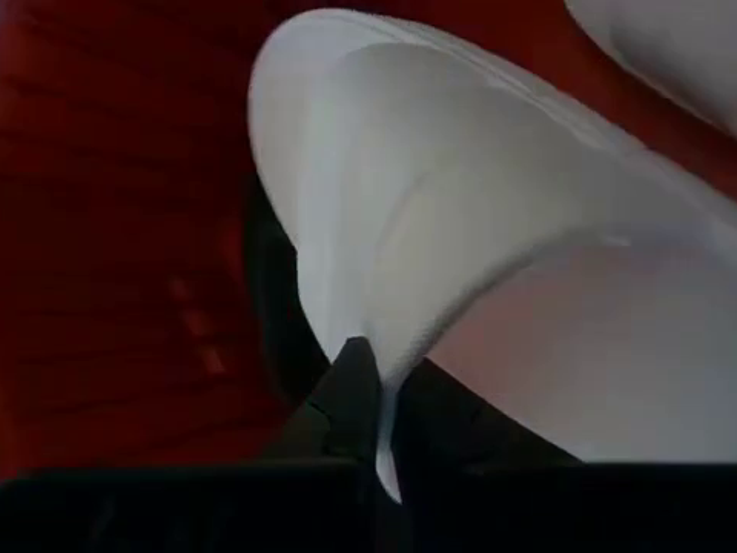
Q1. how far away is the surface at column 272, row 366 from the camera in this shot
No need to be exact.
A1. Looks like 323 millimetres.

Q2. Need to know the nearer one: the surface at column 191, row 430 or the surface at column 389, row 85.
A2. That's the surface at column 389, row 85.

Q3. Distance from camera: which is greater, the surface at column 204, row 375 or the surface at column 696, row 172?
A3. The surface at column 204, row 375 is more distant.

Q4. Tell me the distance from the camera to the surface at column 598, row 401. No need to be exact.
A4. Around 141 millimetres.

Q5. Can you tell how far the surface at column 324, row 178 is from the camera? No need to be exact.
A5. Close to 137 millimetres.

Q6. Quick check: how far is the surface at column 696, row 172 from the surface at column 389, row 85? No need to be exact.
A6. Just about 168 millimetres.

